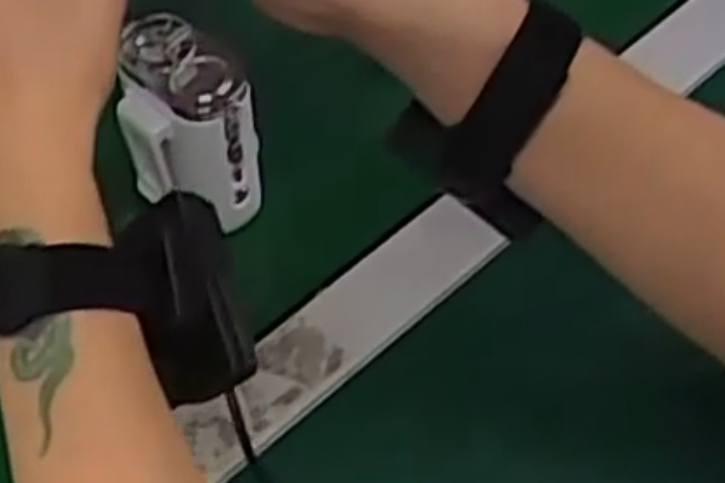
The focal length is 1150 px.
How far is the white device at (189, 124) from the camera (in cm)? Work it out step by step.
Edges: (194, 27), (222, 231)
Real span ≈ 9.3 cm
Apparent span = √((222 - 194)² + (231 - 27)²) = 206 px
Distance = focal length · real span / apparent span = 1150 · 9.3 / 206 = 51.9 cm
